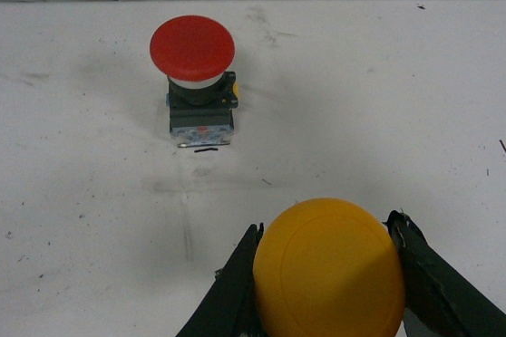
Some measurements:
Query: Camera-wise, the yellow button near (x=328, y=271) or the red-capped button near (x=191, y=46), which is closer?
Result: the yellow button
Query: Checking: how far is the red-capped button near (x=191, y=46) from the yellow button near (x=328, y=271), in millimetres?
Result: 126 millimeters
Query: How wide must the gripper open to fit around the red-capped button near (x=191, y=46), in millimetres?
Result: 38 millimeters
